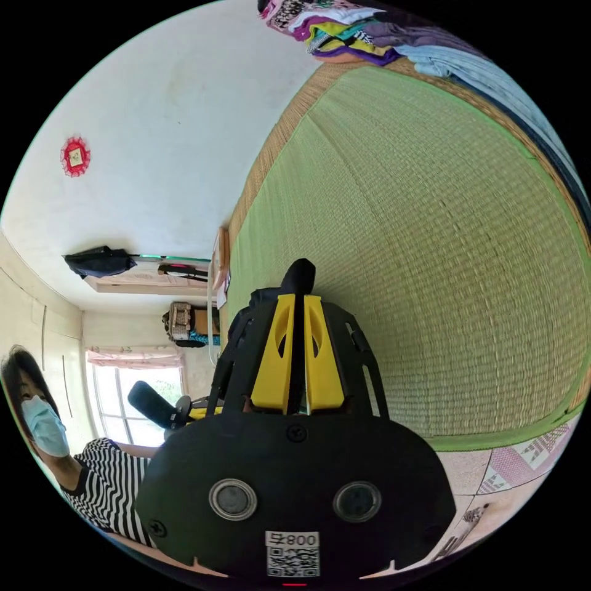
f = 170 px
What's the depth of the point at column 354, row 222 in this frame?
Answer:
29.6 cm.
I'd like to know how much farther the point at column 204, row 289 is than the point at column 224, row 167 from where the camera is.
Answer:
200.5 cm.
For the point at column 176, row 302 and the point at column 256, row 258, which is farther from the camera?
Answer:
The point at column 176, row 302.
